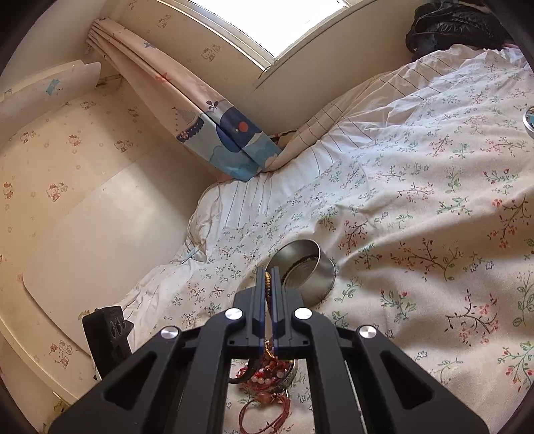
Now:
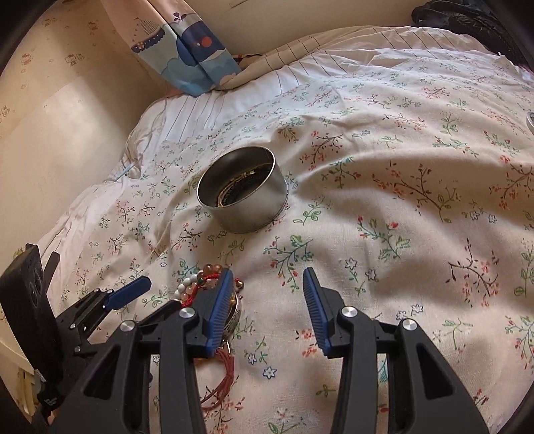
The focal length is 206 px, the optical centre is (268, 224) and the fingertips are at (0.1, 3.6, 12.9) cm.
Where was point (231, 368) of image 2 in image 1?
[287, 407]
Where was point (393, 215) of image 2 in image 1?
[404, 286]
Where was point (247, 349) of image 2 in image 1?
[300, 393]
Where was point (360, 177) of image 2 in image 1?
[382, 258]
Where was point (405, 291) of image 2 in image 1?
[415, 342]
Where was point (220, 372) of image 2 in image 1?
[279, 411]
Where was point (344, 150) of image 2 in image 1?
[369, 236]
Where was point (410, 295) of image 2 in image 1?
[418, 345]
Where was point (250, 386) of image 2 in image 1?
[298, 417]
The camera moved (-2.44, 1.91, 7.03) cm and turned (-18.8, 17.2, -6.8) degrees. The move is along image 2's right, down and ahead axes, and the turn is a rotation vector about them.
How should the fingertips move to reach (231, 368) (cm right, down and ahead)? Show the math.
In image 1: (287, 407)
Lens distortion: too large to triangulate
Depth by eye: about 13.1 cm
Right of the camera: about -2.9 cm
Down from the camera: about 11.4 cm
From the fingertips = (right, down, depth) - fingertips = (-2.9, 11.4, 13.1) - (0.1, 3.6, 12.9) = (-3.0, 7.8, 0.2) cm
Between the fingers? no
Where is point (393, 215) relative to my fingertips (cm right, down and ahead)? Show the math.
In image 1: (404, 286)
Lens distortion: too large to triangulate
Depth by eye: about 14.1 cm
Right of the camera: about 9.9 cm
Down from the camera: about -0.7 cm
From the fingertips = (right, down, depth) - fingertips = (9.9, -0.7, 14.1) - (0.1, 3.6, 12.9) = (9.8, -4.3, 1.2) cm
Between the fingers? no
